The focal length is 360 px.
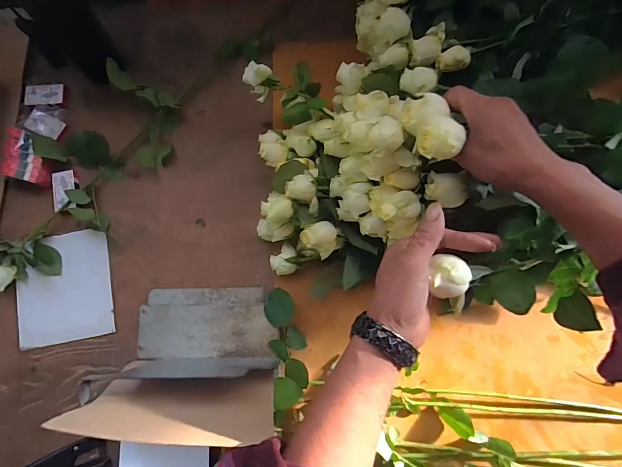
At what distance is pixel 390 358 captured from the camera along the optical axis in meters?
0.321

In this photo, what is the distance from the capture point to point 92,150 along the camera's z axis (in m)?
0.573

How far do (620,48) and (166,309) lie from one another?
79.3 centimetres

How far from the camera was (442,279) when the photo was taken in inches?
13.70

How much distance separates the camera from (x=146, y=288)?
0.560 meters

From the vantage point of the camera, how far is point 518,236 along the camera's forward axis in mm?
435

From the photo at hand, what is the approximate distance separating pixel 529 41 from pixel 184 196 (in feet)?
1.908

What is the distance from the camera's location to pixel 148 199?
1.947ft

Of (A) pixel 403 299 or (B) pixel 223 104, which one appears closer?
(A) pixel 403 299

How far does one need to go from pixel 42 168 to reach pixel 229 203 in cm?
31.9

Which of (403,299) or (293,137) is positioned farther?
(293,137)

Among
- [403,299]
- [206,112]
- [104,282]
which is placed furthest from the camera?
[206,112]

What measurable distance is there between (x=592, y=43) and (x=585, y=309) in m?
0.289

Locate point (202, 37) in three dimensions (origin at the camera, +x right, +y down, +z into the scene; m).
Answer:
(-0.202, -0.362, 0.625)

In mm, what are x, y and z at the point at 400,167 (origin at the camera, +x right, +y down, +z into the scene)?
(101, -78, 427)

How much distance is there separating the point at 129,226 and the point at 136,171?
0.098 metres

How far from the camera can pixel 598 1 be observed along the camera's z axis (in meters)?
0.539

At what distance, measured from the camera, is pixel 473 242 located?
0.353 meters

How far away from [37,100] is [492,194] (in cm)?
73.4

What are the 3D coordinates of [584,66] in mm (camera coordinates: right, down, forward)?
(300, -186, 421)

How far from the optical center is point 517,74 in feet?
1.760

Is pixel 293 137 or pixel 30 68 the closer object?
pixel 293 137

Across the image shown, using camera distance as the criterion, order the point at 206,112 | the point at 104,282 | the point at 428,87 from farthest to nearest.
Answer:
the point at 206,112, the point at 104,282, the point at 428,87
